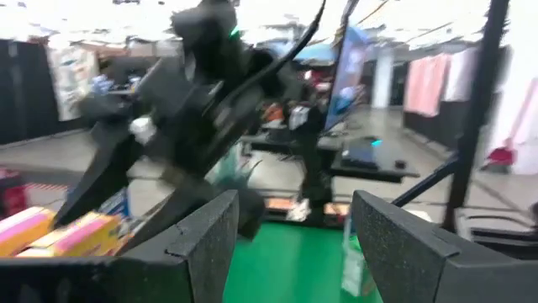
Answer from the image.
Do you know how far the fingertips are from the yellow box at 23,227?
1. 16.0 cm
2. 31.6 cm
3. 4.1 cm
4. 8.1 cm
2. 31.6 cm

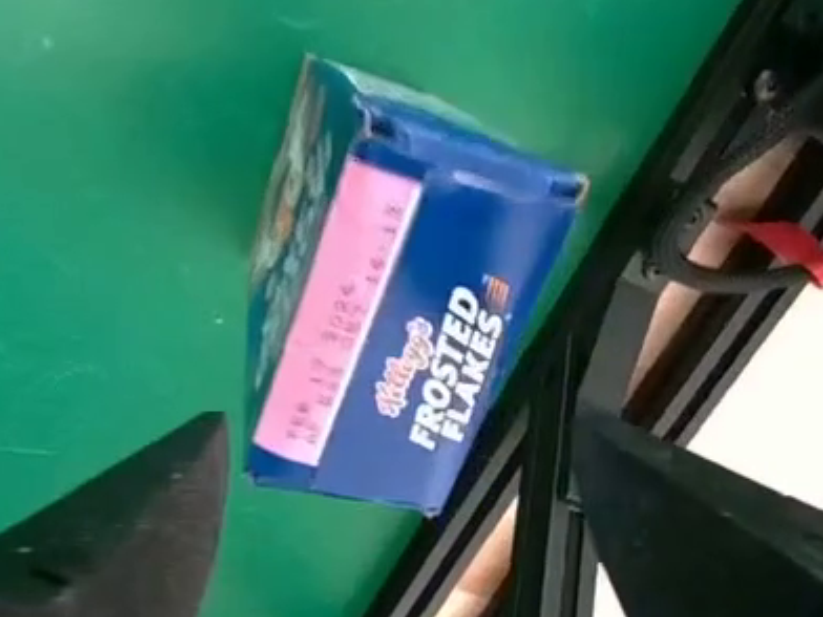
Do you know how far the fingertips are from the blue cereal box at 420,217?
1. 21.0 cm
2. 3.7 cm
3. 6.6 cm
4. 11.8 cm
2. 3.7 cm

